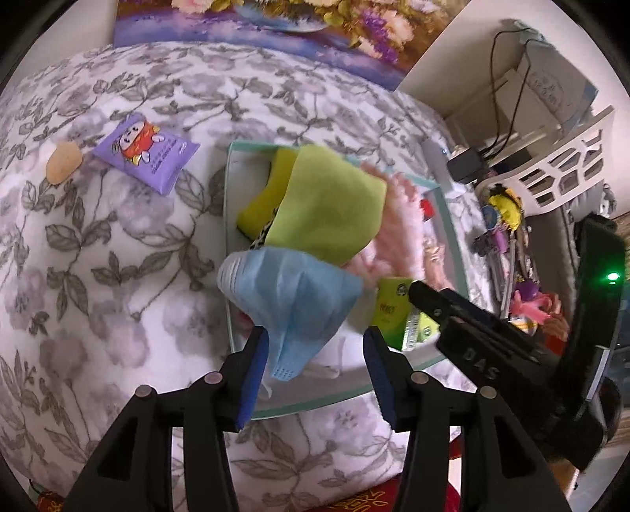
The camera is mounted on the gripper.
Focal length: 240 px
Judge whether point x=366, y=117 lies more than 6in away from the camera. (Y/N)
Y
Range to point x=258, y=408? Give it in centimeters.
16.8
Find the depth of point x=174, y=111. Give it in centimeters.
20.1
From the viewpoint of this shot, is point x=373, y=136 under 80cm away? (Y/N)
Y
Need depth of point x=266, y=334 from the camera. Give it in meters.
0.115
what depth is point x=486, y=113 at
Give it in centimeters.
48.0
